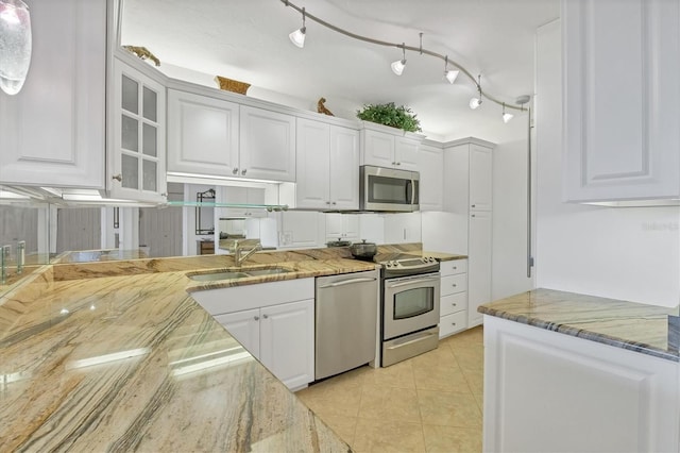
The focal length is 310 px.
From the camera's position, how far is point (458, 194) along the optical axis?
12.1 ft

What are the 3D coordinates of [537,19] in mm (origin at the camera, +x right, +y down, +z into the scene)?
(1197, -1255, 1907)

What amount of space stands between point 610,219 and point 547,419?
106 centimetres

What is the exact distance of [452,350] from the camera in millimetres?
3158

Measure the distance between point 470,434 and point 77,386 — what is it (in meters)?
2.04

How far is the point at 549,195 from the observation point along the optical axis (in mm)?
1860

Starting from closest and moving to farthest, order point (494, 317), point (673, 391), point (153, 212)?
point (673, 391) → point (494, 317) → point (153, 212)

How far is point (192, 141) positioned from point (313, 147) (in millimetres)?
996

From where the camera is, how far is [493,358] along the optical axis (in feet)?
4.80

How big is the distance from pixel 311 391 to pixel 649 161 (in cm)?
235

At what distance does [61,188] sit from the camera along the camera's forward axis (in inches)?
49.8

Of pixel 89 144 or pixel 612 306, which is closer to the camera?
pixel 89 144

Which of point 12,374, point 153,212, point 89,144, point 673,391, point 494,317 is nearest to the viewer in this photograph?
point 12,374

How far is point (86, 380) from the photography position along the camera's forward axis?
0.73 metres

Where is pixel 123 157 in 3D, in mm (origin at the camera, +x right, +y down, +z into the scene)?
(-1162, -368, 1688)

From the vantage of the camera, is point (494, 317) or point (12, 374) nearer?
point (12, 374)

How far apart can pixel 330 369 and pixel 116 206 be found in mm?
1944

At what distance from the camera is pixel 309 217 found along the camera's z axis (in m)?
3.07

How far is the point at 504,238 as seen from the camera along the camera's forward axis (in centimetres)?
376

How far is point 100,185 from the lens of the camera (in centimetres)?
124

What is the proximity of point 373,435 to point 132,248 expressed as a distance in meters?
2.04

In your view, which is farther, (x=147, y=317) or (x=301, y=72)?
(x=301, y=72)

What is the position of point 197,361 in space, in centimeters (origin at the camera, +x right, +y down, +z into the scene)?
(-37, 35, 81)
